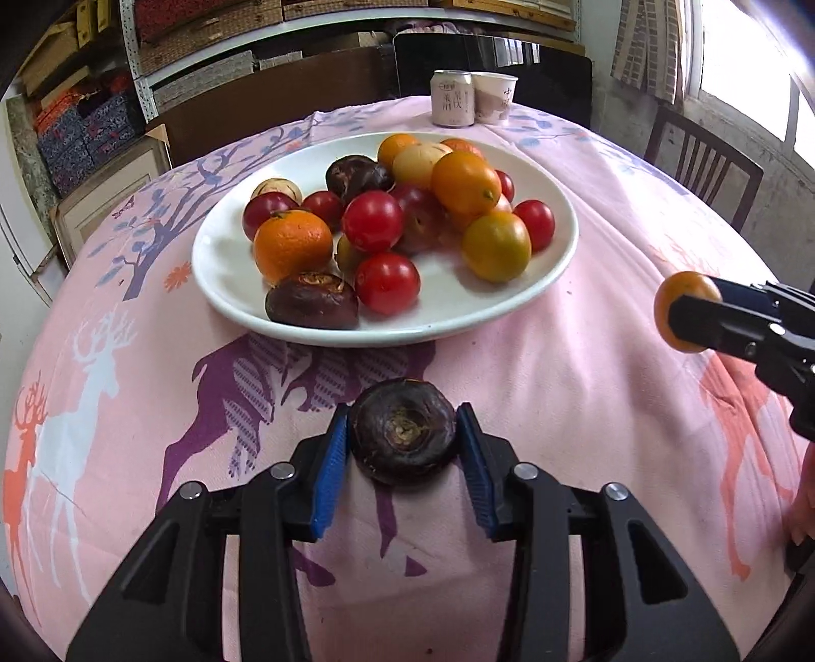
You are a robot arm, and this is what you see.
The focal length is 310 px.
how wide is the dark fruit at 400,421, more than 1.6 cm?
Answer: Yep.
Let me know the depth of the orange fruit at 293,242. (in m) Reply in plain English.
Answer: The z-distance from the camera to the orange fruit at 293,242 is 0.149 m.
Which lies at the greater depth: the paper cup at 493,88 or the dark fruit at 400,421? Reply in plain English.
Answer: Between the paper cup at 493,88 and the dark fruit at 400,421, the more distant from the lens is the paper cup.
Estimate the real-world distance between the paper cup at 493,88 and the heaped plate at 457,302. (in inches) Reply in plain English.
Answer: The 3D distance between the paper cup at 493,88 and the heaped plate at 457,302 comes to 15.7 in.
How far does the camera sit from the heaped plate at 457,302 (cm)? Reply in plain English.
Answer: From where the picture was taken, the heaped plate at 457,302 is about 15.8 cm away.
